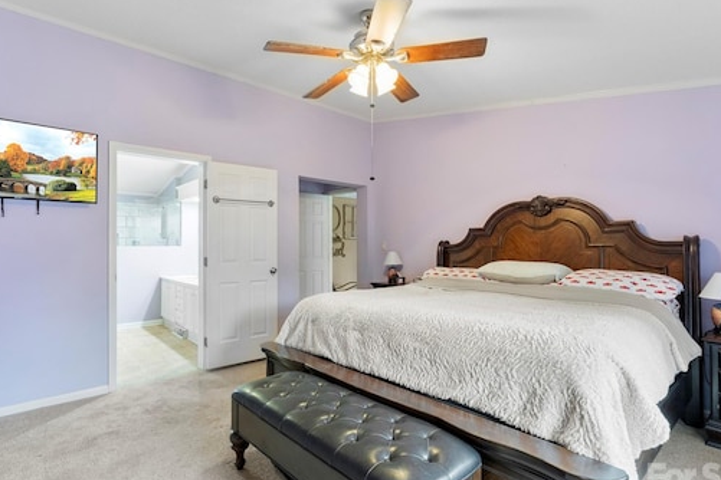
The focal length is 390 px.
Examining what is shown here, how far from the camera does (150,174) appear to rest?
5.74 metres

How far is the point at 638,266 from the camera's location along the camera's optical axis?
3.58 m

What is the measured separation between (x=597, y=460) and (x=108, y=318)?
3.38 metres

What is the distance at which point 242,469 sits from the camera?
84.8 inches

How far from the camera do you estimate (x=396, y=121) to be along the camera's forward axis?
5190mm

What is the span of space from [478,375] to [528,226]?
267 cm

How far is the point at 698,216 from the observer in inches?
137

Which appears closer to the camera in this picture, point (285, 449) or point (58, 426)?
point (285, 449)

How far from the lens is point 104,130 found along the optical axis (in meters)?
3.09

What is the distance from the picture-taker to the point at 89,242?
3.03 meters

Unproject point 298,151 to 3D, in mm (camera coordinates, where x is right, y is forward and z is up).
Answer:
(-736, 4537, 1029)

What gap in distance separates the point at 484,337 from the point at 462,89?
2930 mm

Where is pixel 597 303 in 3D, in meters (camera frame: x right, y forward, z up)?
(1.59, 2.77, -0.43)

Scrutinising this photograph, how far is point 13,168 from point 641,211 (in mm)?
5095

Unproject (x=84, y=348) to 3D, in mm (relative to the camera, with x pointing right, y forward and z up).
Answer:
(-2225, 3011, -872)

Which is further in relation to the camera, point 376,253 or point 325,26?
point 376,253

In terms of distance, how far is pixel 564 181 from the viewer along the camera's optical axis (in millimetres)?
4075

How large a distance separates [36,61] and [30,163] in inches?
30.2

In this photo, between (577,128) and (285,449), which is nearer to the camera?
(285,449)

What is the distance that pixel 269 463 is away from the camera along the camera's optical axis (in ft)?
7.32

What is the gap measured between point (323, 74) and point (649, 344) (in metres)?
3.29

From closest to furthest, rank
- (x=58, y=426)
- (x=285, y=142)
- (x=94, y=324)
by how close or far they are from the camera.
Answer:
(x=58, y=426) → (x=94, y=324) → (x=285, y=142)

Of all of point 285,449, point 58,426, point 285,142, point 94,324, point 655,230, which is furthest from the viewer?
point 285,142
